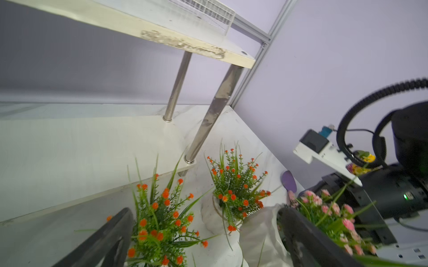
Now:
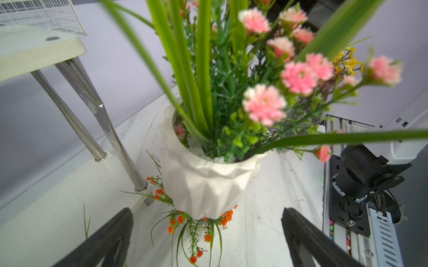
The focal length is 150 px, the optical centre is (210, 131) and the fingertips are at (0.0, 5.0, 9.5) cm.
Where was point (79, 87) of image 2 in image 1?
[229, 80]
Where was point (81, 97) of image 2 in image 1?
[221, 84]
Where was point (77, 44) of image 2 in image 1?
[253, 63]
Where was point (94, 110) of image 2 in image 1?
[220, 95]
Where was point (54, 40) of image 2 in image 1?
[246, 55]
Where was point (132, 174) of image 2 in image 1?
[192, 149]
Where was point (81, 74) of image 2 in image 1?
[237, 75]
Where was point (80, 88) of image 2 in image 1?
[229, 81]
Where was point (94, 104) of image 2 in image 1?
[225, 93]
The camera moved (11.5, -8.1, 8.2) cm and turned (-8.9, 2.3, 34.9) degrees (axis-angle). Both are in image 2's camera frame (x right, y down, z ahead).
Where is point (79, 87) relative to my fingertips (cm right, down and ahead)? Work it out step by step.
In image 1: (229, 80)
Lens distortion: small
Corrected for the turn = (229, 80) rotated by (8.9, -2.3, -34.9) degrees = (182, 54)
Shift in x = 182 − 79 = 103 px
Pixels from centre = 182 − 210 = -28 px
Depth = (focal length × move right − pixels from centre × move ahead) / shift = (150 × 11.5 − (-28) × 8.2) / 103 = (1725 − (-229.6)) / 103 = 1954.6 / 103 = 19.0 cm
Right of the camera ≈ -16.6 cm
Down from the camera ≈ -5.2 cm
From the fingertips = (right, down, depth) − fingertips = (-16.6, -5.2, 19.0) − (0.0, 5.0, 9.5) = (-16.6, -10.2, 9.5) cm
Between the fingers? no
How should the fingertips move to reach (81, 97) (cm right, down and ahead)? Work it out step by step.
In image 1: (221, 84)
Lens distortion: small
Corrected for the turn = (221, 84) rotated by (8.9, -2.3, -34.9) degrees = (178, 62)
Shift in x = 178 − 81 = 97 px
Pixels from centre = 178 − 210 = -32 px
Depth = (focal length × move right − pixels from centre × move ahead) / shift = (150 × 11.5 − (-32) × 8.2) / 97 = (1725 − (-262.4)) / 97 = 1987.4 / 97 = 20.5 cm
Right of the camera ≈ -17.7 cm
Down from the camera ≈ -4.3 cm
From the fingertips = (right, down, depth) − fingertips = (-17.7, -4.3, 20.5) − (0.0, 5.0, 9.5) = (-17.7, -9.3, 11.0) cm
Between the fingers? no
